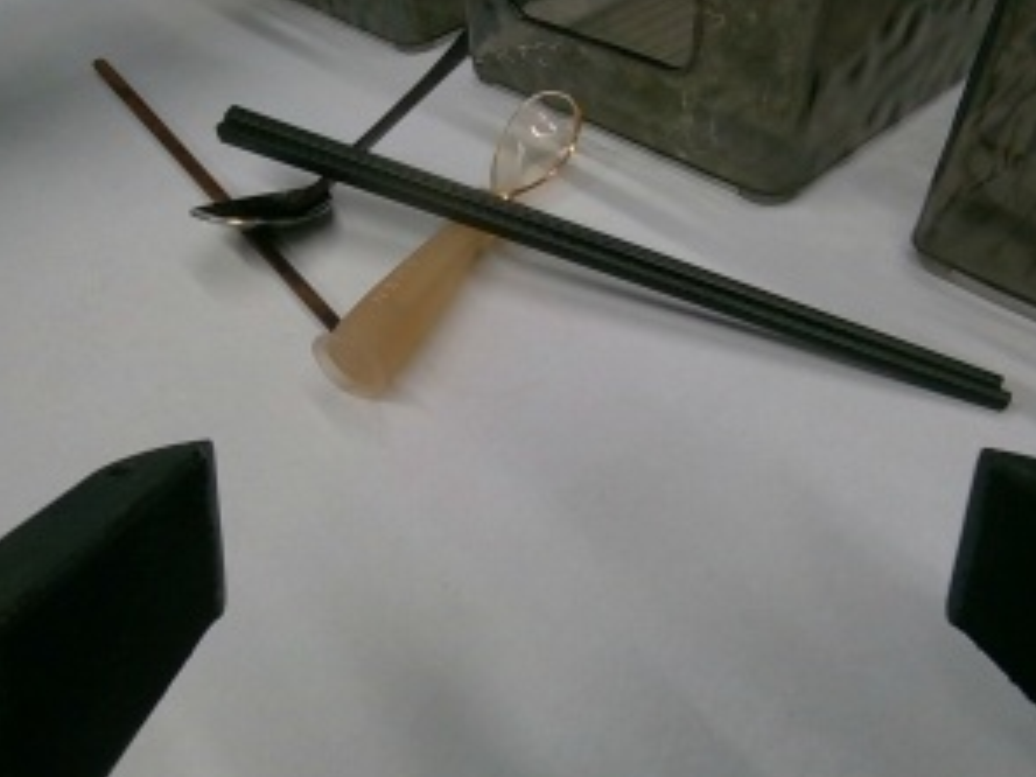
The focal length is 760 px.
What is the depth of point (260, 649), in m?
0.15
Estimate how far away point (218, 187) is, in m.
0.27
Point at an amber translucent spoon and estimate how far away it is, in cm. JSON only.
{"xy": [365, 351], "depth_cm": 19.0}
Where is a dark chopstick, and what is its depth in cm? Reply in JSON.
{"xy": [257, 134], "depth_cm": 23.9}
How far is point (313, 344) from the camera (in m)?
0.19
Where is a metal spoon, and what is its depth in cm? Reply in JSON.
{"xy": [278, 208], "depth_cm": 24.0}
